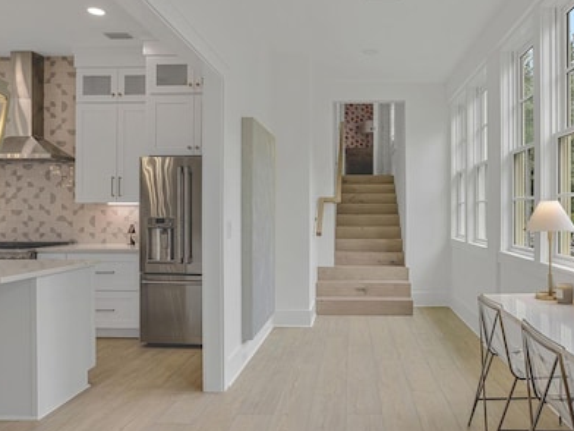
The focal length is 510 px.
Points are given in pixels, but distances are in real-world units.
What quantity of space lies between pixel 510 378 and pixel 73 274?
326cm

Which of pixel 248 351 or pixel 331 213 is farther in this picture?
pixel 331 213

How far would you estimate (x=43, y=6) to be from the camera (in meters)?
4.47

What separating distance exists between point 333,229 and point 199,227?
8.51 ft

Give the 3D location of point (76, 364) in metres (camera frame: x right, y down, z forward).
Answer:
(-1.44, 1.04, 3.80)

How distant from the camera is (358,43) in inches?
205

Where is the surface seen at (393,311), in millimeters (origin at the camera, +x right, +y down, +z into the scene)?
(1291, 1163, 6071)

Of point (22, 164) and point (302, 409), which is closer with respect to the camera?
point (302, 409)

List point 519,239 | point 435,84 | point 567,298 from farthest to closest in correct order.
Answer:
point 435,84
point 519,239
point 567,298

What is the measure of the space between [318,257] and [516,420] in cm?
404

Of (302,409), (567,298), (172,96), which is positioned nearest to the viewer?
(567,298)

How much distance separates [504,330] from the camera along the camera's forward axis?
2.37 meters

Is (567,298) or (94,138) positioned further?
(94,138)

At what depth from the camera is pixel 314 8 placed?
4.32m

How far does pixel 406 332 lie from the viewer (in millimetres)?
5231

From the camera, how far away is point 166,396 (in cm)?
368

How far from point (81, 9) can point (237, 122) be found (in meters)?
1.62

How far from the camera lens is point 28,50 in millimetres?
5742

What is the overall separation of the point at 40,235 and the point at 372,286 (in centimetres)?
379

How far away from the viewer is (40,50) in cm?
572

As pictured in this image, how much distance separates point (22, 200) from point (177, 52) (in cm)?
346

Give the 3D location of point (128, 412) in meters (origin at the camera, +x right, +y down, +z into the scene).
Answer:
(-0.99, 1.25, 3.41)

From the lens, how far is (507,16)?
13.0ft
